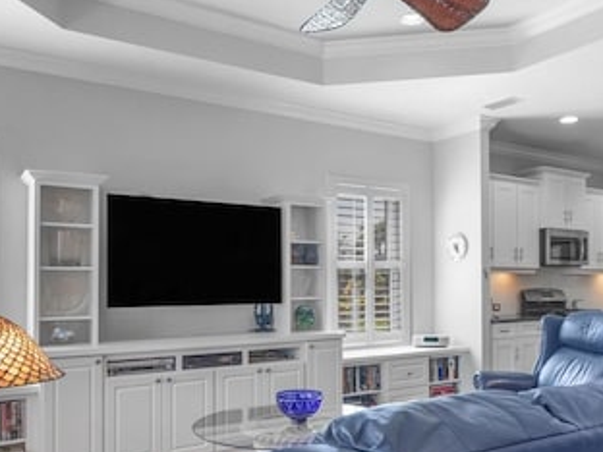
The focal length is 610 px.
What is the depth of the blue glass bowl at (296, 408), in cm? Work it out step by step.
Edge pixels: (275, 402), (323, 402)
Actual size ≈ 22.4 cm
Apparent size = 323 − 275 = 48 px
Distance = focal length × actual size / apparent size = 610 × 22.4 / 48 = 284.7 cm
